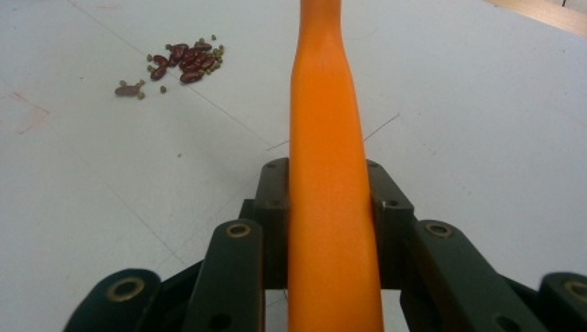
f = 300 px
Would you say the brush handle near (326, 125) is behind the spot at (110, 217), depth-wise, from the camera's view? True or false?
False

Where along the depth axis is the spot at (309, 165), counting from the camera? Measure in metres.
Approximately 0.088 m

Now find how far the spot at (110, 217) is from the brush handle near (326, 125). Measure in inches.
Approximately 6.0 in

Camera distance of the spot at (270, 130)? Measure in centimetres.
Approximately 22.0 cm

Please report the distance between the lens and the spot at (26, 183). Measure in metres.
Approximately 0.189 m

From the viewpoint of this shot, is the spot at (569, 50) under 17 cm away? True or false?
False

